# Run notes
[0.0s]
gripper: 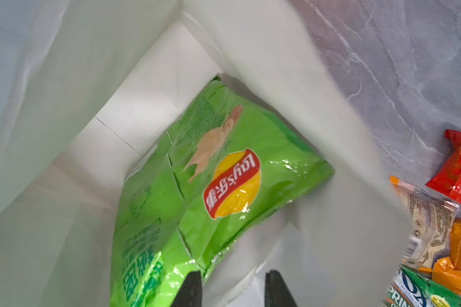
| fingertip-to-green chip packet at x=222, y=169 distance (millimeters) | 70 |
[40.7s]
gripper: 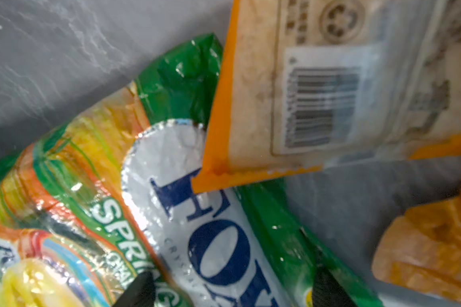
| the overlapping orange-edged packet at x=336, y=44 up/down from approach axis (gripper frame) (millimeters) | up 77 |
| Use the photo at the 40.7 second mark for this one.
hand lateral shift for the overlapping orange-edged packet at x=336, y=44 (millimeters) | right 23 |
